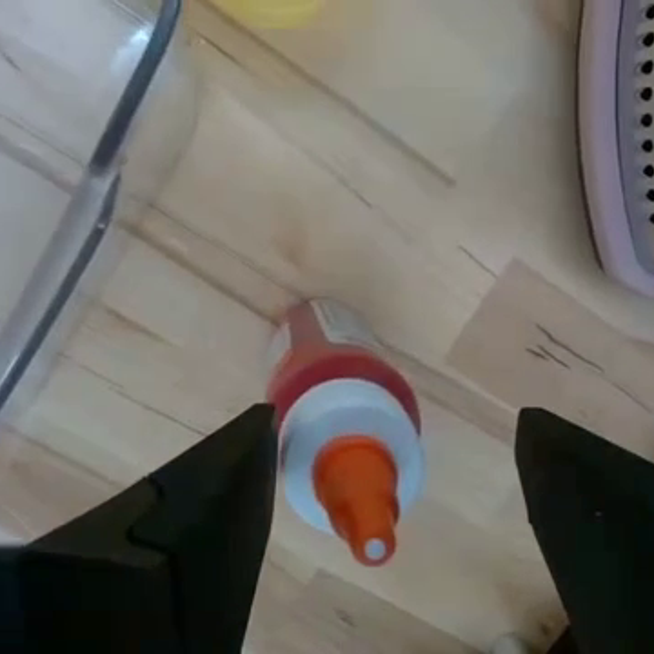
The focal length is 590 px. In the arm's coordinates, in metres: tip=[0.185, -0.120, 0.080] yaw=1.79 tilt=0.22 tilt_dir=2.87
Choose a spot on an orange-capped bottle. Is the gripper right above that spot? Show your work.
Orange-capped bottle: at (342, 431)
Spot straight below the gripper: (402, 430)
Offset right in the image ≈ -0.011 m
Offset up in the image ≈ 0.000 m
Image right, in the arm's axes = (cos(yaw), sin(yaw)) = (cos(1.79), sin(1.79)) = (-0.217, 0.976)
Image up, in the arm's axes = (-sin(yaw), cos(yaw)) = (-0.976, -0.217)
Move = offset right × image right + offset up × image up = -0.011 × (-0.217, 0.976) + 0.000 × (-0.976, -0.217) = (0.002, -0.011) m
New position = tip + move = (0.185, -0.120) + (0.002, -0.011) = (0.187, -0.131) m
Length of the move = √(0.002² + (-0.011)²) = 0.011 m
Lined up (within 0.02 m)? 0.011 < 0.02, so yes
